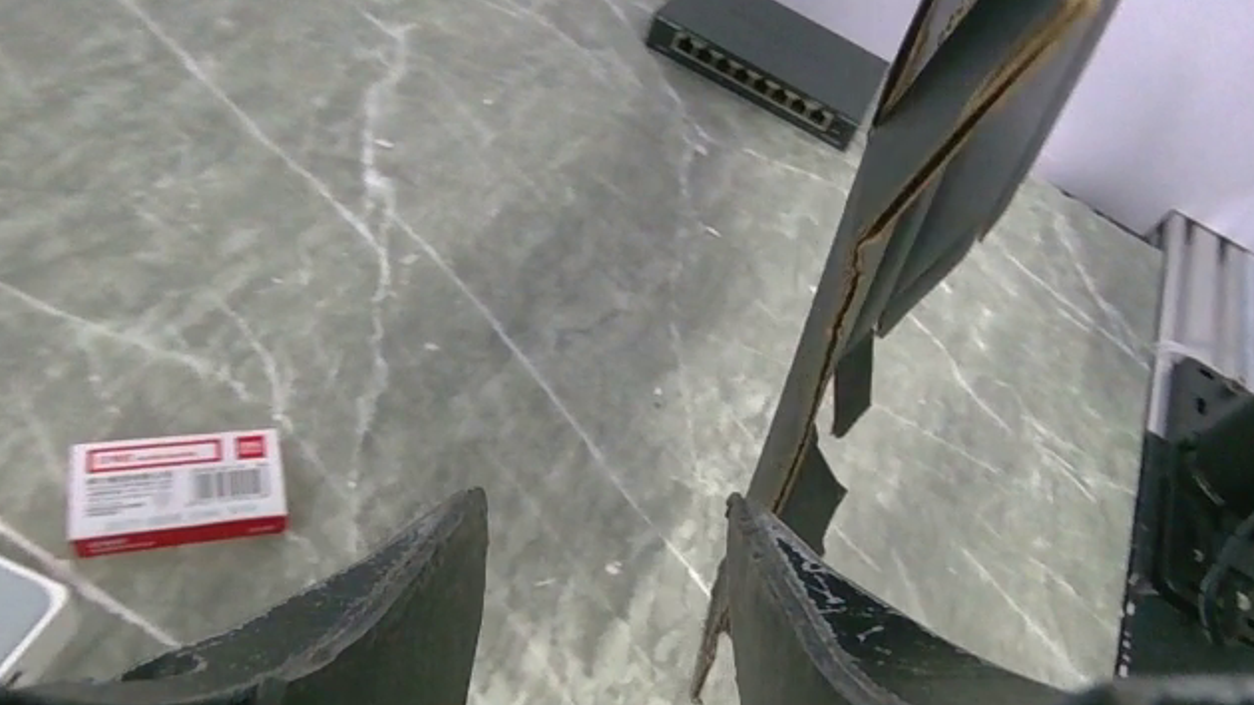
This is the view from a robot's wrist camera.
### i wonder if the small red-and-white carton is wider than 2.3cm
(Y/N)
Y

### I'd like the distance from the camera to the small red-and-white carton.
30.2cm

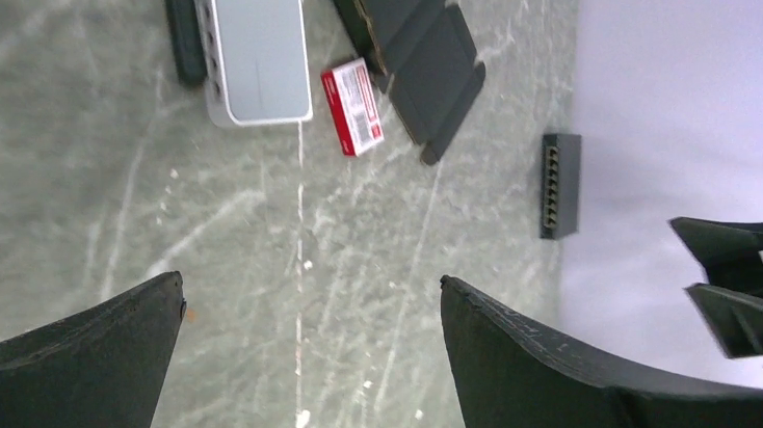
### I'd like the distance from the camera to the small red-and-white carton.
34.4cm

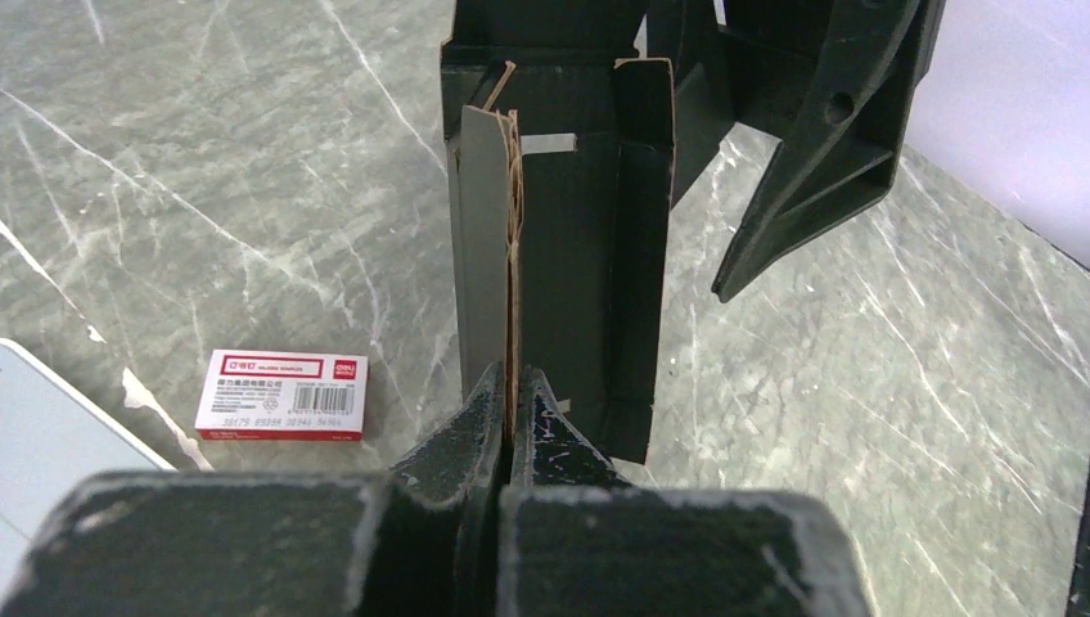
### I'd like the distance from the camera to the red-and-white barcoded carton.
24.7cm

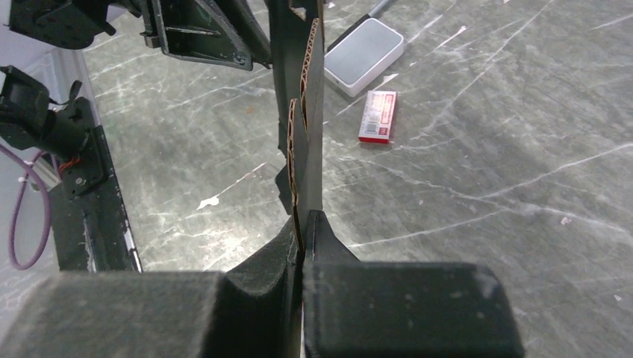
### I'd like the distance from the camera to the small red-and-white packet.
39.8cm

